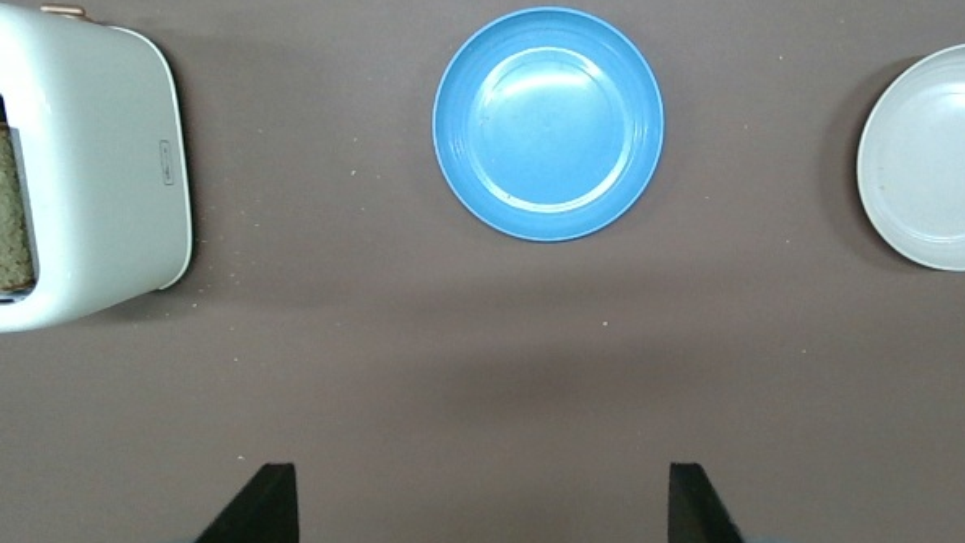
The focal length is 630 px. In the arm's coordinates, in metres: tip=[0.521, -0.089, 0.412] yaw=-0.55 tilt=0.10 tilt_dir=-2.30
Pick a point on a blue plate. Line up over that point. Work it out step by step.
Blue plate: pixel (546, 109)
Where the gripper would land: (522, 222)
Gap right in the picture ≈ 0.024 m
Gap up in the picture ≈ 0.099 m
Picture right, in the arm's axes = (cos(yaw), sin(yaw)) = (cos(-0.55), sin(-0.55)) = (0.853, -0.523)
Picture up, in the arm's axes = (-sin(yaw), cos(yaw)) = (0.523, 0.853)
Move = gap right × picture right + gap up × picture up = 0.024 × (0.853, -0.523) + 0.099 × (0.523, 0.853) = (0.072, 0.072) m
Goal = tip + move = (0.521, -0.089) + (0.072, 0.072) = (0.593, -0.017) m
Distance to move = √(0.072² + 0.072²) = 0.102 m
Already lined up (within 0.02 m)? 0.102 ≥ 0.02, so no
